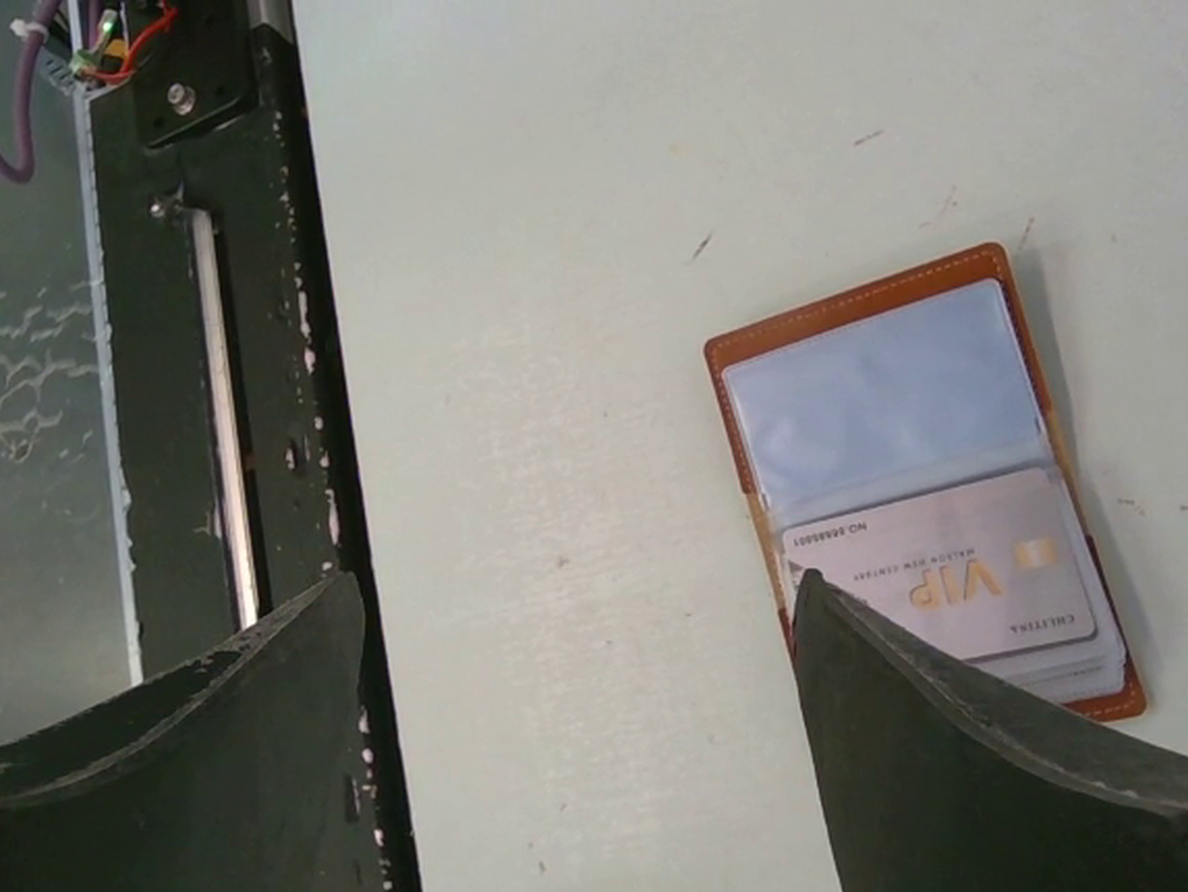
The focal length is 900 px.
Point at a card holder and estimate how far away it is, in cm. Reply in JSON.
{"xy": [884, 403], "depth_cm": 30.0}
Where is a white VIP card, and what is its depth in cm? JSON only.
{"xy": [952, 559], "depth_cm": 28.6}
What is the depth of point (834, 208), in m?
0.33
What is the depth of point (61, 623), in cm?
44.5
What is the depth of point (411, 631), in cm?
37.7
